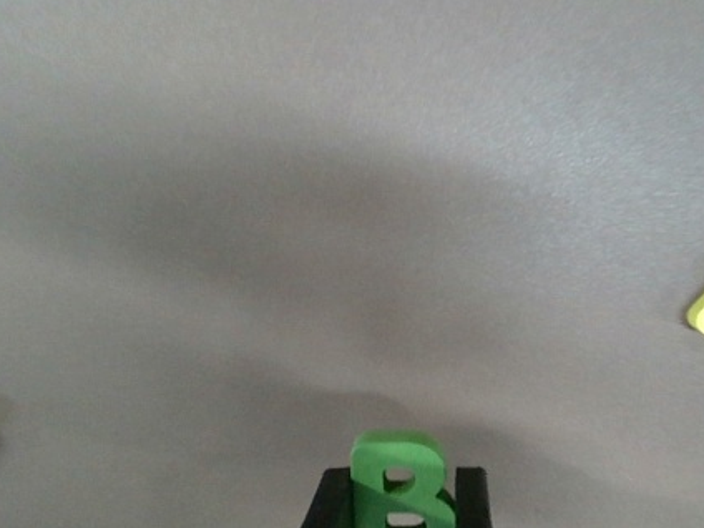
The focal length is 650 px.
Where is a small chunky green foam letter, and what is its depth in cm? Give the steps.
Position in the image: (404, 507)
Edges: (354, 500), (447, 494)
Size in the image = sqrt((447 - 354)^2 + (500 - 494)^2) = 93 px
Actual size ≈ 2.2 cm
Distance from the camera = focal length * actual size / size in the image = 650 * 2.2 / 93 = 15.4 cm
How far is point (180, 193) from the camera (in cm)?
17.3
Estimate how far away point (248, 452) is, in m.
0.184
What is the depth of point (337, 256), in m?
0.176
